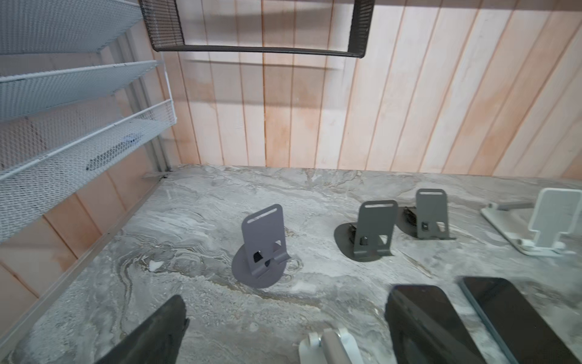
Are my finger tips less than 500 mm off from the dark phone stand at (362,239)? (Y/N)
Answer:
Y
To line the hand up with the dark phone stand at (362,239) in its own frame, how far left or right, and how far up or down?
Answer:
right 116 mm; down 108 mm
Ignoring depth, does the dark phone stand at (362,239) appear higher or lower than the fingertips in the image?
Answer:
higher
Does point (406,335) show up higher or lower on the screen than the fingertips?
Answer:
lower
